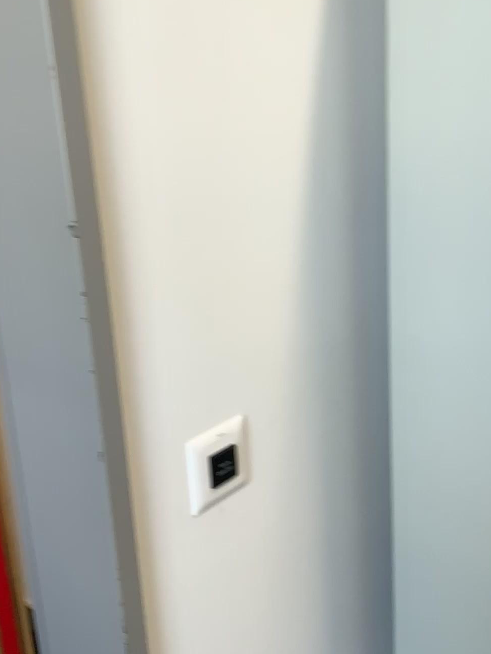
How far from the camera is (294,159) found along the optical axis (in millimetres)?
955

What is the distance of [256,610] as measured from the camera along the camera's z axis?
1057 millimetres

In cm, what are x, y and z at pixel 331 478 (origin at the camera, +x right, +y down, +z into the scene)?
(12, 21, 114)

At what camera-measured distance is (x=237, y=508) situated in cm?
99

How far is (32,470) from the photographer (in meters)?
0.88

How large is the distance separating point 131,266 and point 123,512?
9.7 inches

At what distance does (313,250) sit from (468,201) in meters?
0.20

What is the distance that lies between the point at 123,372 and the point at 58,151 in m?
0.23

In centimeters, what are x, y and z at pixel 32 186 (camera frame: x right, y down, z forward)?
(-19, -13, 74)

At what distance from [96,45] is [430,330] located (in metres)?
0.54

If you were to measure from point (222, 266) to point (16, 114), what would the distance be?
10.9 inches

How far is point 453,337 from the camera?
1.00 metres

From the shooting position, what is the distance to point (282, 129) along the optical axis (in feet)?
3.05

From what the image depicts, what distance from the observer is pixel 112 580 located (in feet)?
2.77

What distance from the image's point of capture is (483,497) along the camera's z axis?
1.03 m

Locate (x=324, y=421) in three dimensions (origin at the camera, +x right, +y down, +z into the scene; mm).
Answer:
(107, 127, 1095)

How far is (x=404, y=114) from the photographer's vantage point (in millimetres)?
964

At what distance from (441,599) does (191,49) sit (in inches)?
31.6
